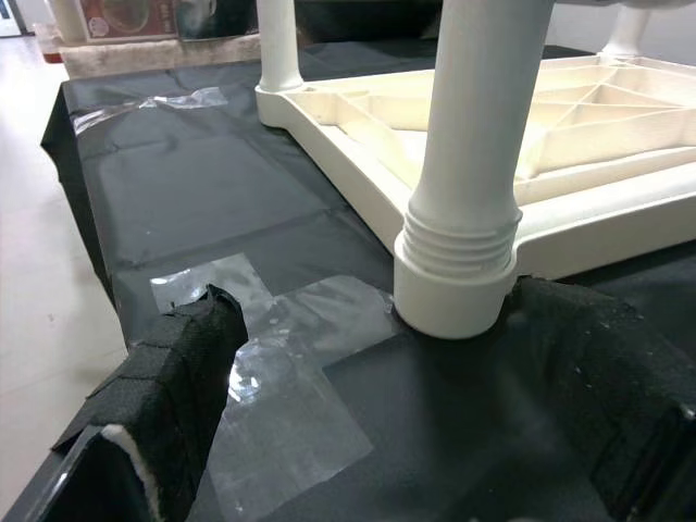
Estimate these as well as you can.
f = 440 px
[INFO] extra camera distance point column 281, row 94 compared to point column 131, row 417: 37 cm.
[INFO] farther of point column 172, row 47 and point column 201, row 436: Point column 172, row 47.
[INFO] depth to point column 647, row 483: 6 cm.
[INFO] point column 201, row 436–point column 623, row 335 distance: 7 cm.
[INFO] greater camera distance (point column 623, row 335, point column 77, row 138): Point column 77, row 138.
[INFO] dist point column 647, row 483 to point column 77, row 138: 52 cm.
